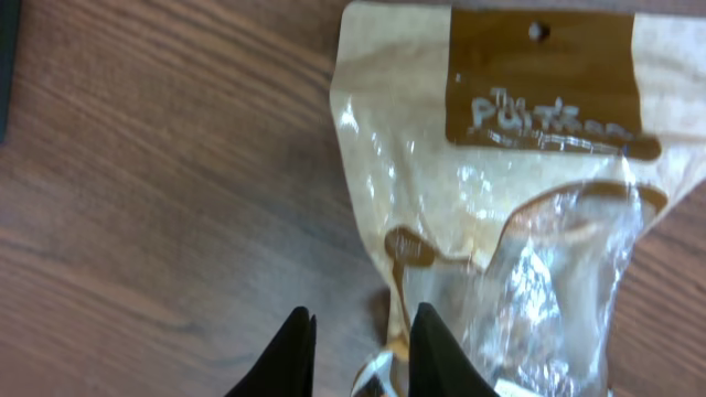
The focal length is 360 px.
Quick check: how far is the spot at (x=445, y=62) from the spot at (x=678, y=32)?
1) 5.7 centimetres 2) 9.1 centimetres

2

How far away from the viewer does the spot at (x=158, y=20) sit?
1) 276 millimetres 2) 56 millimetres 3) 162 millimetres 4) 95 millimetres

3

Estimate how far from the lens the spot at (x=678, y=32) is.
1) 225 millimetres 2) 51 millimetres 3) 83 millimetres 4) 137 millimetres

4

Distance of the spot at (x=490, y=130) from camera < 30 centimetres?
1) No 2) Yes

2

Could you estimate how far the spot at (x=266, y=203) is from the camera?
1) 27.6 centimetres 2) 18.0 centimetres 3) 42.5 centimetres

2

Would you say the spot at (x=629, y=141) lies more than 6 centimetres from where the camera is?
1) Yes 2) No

1

